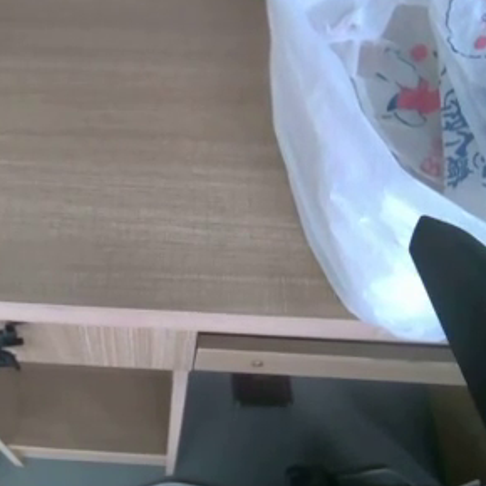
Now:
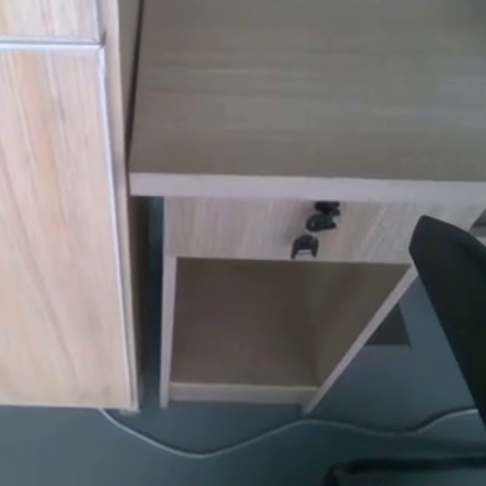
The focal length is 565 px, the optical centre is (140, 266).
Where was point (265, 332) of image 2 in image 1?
[122, 392]
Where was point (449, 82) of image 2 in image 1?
[173, 178]
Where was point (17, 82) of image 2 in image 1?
out of view
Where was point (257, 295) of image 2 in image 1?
hidden
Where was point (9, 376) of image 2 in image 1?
out of view
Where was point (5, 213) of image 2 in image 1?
out of view
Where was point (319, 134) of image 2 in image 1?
out of view
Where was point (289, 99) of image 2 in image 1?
out of view
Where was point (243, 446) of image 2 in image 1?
out of view
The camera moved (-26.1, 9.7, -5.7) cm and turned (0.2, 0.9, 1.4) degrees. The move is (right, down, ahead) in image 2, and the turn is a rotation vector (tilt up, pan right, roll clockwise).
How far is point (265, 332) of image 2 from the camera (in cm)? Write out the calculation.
In image 1: (122, 392)
Lens distortion: small
Without the rotation = (122, 392) rotated by (-0.2, -0.9, -1.4) degrees = (116, 395)
Parallax in x = 116 - 265 = -149 px
Pixels from centre = 116 - 140 = -24 px
Depth = (focal length * move right - pixels from centre * move ahead) / parallax = (565 * (-26.1) - (-24) * (-5.7)) / (-149) = (-14746.5 - 136.8) / (-149) = -14883.3 / (-149) = 99.9 cm
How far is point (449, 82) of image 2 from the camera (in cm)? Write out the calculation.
In image 1: (173, 178)
Lens distortion: small
Without the rotation = (173, 178) rotated by (-0.2, -0.9, -1.4) degrees = (162, 179)
Parallax in x = 162 - 449 = -287 px
Pixels from centre = 162 - 140 = 22 px
Depth = (focal length * move right - pixels from centre * move ahead) / parallax = (565 * (-26.1) - 22 * (-5.7)) / (-287) = (-14746.5 - (-125.4)) / (-287) = -14621.1 / (-287) = 50.9 cm
